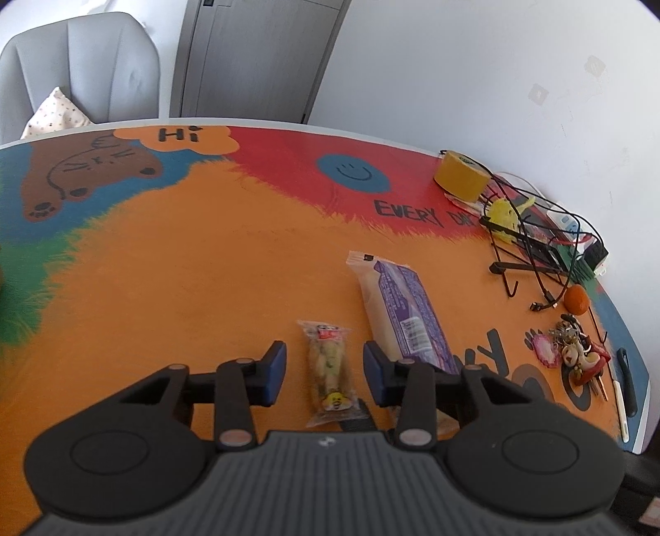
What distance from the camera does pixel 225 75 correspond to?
4.619 feet

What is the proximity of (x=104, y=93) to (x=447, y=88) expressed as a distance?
103.5 cm

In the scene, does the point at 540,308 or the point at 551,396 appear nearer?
the point at 551,396

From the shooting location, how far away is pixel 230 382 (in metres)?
0.086

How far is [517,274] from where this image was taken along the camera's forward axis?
33.3cm

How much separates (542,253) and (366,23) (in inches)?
56.96

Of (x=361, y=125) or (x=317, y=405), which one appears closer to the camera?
(x=317, y=405)

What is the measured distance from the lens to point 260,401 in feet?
0.322

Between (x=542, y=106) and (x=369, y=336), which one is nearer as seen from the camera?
(x=369, y=336)

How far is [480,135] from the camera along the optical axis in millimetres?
766

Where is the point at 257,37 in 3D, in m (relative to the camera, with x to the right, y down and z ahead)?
(-0.377, -1.312, 1.288)

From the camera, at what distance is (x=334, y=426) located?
15.3cm

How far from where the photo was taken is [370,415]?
0.164 meters

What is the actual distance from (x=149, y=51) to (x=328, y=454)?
861mm

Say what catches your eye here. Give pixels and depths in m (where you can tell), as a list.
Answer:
- orange table (186, 289): 0.183 m
- orange fruit (576, 300): 0.313 m
- small clear snack packet (329, 373)
- grey chair (83, 70)
- long purple-and-cream snack pack (398, 309): 0.174 m
- yellow tape roll (462, 175): 0.404 m

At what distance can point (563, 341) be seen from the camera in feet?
0.852

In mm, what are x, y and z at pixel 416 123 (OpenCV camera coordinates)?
(333, -558, 997)

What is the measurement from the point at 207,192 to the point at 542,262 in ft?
1.499
